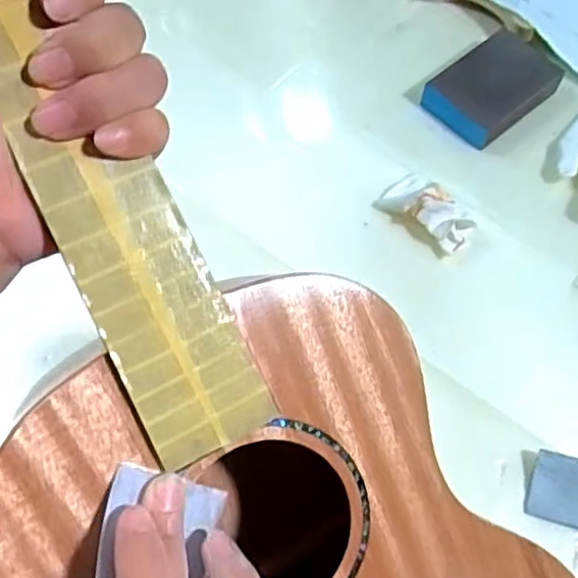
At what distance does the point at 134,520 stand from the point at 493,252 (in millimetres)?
374

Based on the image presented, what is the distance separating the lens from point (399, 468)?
26.4 centimetres

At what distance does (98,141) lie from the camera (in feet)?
0.700

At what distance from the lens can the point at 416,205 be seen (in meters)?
0.500

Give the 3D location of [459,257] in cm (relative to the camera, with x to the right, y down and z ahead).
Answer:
(13.0, -2.4, 50.3)

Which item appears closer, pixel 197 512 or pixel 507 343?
pixel 197 512

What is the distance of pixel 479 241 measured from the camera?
505mm

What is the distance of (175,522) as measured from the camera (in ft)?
0.729

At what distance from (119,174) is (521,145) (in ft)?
1.396

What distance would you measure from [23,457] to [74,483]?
0.019 m

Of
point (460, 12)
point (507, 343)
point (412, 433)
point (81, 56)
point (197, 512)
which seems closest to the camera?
point (81, 56)

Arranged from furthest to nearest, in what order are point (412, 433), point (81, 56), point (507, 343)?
point (507, 343), point (412, 433), point (81, 56)

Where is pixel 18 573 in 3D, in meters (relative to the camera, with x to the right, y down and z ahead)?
(-0.091, 0.096, 0.216)

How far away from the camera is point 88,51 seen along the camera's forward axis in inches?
8.21

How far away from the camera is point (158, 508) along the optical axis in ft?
0.725

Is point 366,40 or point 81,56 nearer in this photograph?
point 81,56

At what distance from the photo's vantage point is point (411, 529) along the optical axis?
0.872 ft

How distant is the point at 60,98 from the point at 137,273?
0.061 meters

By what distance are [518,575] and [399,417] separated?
9.4 centimetres

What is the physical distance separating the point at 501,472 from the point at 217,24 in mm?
502

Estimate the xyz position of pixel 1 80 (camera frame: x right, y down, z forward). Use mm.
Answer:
(-93, -67, 212)

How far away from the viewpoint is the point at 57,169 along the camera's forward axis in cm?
21.7
